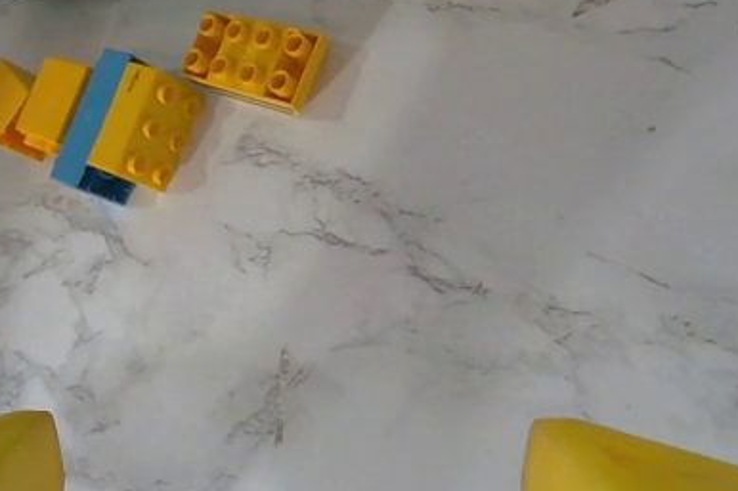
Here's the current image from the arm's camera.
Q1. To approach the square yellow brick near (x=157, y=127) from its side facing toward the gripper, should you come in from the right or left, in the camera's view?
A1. right

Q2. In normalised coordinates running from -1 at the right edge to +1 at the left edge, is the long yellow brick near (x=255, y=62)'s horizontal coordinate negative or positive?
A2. positive

